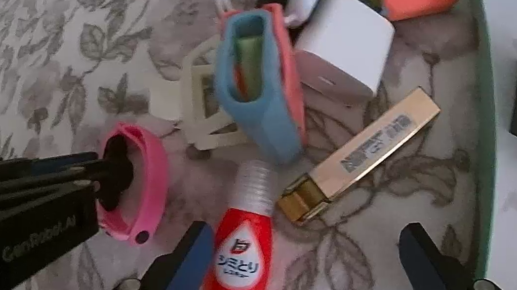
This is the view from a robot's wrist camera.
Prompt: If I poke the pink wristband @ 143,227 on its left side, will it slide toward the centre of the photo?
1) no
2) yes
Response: 2)

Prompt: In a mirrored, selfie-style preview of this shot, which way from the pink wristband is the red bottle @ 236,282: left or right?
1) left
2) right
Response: 1)

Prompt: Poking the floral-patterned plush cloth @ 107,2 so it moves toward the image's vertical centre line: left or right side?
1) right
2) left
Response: 2)

